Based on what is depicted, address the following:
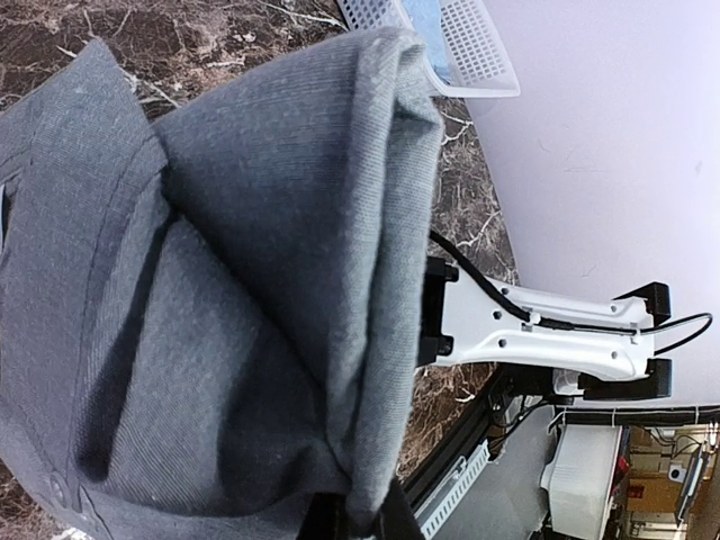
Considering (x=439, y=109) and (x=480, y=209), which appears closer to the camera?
(x=439, y=109)

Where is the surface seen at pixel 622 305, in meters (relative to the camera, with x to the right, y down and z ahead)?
(0.210, 0.026, 0.245)

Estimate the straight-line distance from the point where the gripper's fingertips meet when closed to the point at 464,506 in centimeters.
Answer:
54.0

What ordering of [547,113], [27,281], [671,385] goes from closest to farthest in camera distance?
[27,281], [671,385], [547,113]

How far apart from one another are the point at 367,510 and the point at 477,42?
73.7cm

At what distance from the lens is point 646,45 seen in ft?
1.479

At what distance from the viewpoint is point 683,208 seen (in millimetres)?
504

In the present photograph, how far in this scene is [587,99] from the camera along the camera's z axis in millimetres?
565

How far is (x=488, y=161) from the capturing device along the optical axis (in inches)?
29.15

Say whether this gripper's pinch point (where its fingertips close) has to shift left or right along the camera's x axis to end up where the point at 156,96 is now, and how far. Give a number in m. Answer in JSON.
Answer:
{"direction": "left", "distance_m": 0.163}

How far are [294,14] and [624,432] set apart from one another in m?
1.034

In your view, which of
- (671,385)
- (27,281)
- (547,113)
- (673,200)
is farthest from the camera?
(547,113)

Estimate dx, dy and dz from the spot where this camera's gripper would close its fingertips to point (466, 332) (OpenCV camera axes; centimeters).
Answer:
(6.8, -1.7, 13.3)

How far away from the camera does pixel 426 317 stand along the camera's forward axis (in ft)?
0.761

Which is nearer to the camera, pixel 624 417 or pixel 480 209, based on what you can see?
pixel 480 209

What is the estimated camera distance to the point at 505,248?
680 mm

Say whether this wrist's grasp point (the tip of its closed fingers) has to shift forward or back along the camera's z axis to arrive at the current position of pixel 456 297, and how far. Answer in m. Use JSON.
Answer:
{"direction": "forward", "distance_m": 0.139}

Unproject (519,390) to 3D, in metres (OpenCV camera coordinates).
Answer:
(0.292, 0.206, 0.602)

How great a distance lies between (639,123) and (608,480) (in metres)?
0.717

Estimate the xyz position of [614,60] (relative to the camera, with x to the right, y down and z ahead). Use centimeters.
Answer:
(47.0, -37.5, 50.2)

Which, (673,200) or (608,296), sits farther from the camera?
(608,296)

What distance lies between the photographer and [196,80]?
29.7 cm

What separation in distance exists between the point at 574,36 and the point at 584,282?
485 mm

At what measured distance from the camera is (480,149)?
665mm

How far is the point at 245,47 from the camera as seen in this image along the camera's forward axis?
13.25 inches

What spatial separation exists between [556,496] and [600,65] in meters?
0.912

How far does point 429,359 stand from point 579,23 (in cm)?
69.4
